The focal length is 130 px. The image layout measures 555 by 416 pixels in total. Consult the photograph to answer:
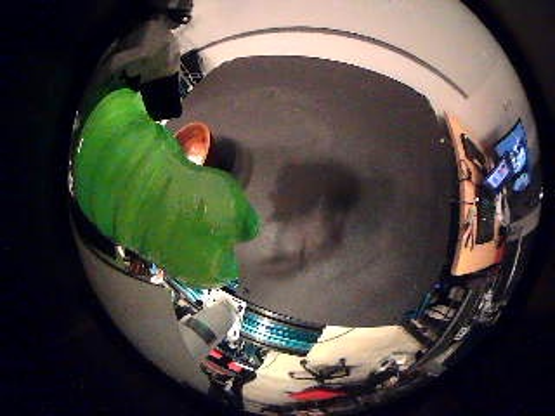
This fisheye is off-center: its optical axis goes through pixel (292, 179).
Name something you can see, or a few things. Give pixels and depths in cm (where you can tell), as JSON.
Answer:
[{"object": "orange cup", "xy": [195, 143], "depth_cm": 29.1}, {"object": "dark grey mat", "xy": [347, 122], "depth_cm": 35.2}, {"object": "green translucent bottle", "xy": [156, 191]}, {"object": "white table", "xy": [408, 52]}]

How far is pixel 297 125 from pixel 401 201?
1.078 ft

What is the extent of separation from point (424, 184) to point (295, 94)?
480 millimetres

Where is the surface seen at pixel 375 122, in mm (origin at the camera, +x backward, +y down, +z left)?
(-353, -157, -219)

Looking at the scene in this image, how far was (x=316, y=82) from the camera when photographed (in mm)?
434

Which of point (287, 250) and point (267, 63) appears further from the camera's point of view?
point (267, 63)

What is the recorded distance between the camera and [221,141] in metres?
0.341

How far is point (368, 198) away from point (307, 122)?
252mm

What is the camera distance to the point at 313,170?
29.9 centimetres

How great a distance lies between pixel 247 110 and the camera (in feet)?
1.264

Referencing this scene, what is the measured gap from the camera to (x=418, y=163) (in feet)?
0.982

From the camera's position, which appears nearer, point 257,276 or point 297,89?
point 257,276

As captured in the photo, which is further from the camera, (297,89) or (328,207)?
(297,89)

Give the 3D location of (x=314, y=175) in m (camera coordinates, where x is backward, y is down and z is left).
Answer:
(-0.294, 0.003, -0.027)

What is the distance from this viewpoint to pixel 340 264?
22.3cm

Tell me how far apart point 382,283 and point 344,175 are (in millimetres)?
259

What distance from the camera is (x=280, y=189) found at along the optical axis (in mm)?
285

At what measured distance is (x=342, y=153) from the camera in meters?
0.314
